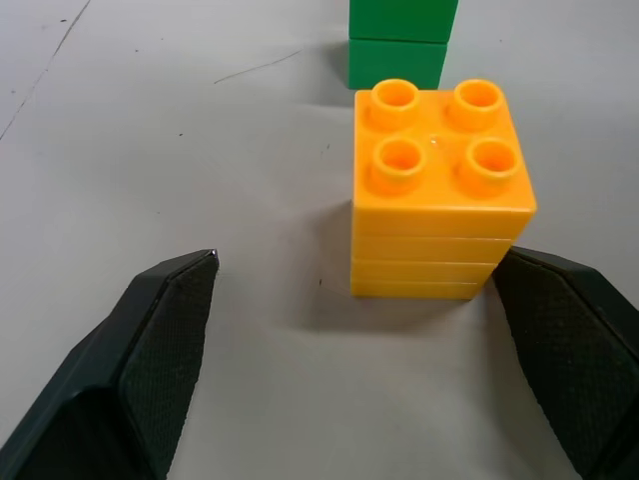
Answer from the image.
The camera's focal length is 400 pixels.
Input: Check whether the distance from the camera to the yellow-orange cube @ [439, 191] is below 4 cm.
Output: No
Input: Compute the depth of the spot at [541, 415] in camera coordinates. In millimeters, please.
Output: The depth is 80 mm.
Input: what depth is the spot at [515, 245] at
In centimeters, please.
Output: Its depth is about 10.0 cm.
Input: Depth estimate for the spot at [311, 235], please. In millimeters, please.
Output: Close to 105 mm.
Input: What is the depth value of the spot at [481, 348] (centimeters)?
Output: Looks like 8.8 cm.
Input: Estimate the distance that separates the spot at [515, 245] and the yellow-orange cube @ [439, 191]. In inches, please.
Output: Straight line: 1.7 in.
